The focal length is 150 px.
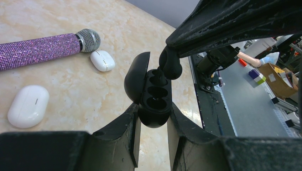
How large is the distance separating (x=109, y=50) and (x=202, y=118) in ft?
1.01

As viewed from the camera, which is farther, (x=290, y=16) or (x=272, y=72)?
(x=272, y=72)

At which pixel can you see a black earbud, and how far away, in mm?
[170,64], 97 mm

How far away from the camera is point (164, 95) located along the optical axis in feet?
0.41

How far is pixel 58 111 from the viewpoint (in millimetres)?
249

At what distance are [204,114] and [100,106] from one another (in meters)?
0.29

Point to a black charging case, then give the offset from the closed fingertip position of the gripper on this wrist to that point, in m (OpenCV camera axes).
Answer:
(155,101), offset (0.002, -0.007, -0.034)

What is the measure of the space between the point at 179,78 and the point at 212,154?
1.446 ft

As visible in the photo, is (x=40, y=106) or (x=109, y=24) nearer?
(x=40, y=106)

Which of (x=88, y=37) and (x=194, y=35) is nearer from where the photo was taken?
(x=194, y=35)

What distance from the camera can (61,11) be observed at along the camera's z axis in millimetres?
395

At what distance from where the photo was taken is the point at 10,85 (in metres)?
0.24

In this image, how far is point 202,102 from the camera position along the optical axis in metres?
0.46

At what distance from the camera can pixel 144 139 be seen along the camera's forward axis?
296mm

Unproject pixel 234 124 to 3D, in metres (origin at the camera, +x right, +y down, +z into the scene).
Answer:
(0.250, 0.121, 0.473)

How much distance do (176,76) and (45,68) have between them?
0.927 ft

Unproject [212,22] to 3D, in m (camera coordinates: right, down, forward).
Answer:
(0.032, -0.034, 0.082)

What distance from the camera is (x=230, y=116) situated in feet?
1.60

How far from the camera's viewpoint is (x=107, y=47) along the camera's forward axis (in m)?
0.40

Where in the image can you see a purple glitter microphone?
[43,49]
